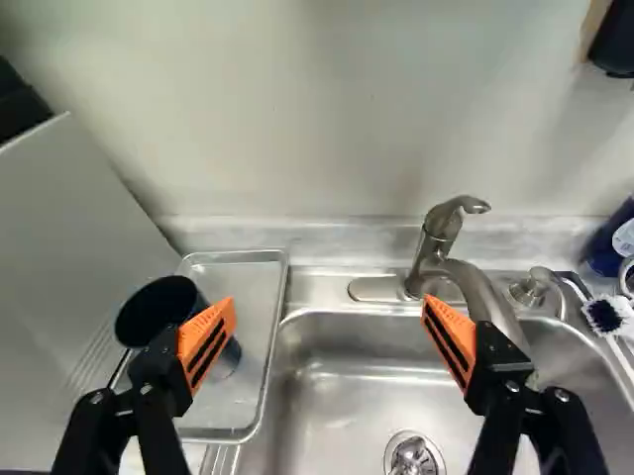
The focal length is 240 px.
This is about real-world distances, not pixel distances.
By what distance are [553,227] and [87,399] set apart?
0.617 metres

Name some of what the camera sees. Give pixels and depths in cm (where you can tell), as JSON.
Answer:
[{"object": "faucet", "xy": [479, 291], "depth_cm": 21.6}, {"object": "cup", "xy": [158, 310], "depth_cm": 30.2}, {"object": "white-handled brush", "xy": [604, 314]}, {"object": "tray", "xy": [260, 372], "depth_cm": 36.3}, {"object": "steel sink", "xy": [337, 397], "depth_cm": 51.3}]

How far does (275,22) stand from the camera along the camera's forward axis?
0.865 ft

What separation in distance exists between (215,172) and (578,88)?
1.758 ft

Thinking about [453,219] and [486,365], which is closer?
[486,365]

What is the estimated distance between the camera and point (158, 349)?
11.3 cm

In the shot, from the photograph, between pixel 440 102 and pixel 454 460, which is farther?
pixel 454 460

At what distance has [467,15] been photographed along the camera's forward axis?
0.247 meters

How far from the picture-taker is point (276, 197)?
446 mm

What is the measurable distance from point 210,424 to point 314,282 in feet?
0.881

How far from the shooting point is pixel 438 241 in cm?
32.6

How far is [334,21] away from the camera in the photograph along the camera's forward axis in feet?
0.854

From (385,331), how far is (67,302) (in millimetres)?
480

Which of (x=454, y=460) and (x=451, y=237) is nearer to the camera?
(x=451, y=237)

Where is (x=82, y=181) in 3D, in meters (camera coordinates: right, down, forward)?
(-0.318, -0.086, 0.302)

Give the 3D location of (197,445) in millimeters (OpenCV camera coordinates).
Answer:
(-171, 265, 311)

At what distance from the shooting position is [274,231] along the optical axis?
1.553ft

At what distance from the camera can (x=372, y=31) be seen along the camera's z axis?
0.866ft
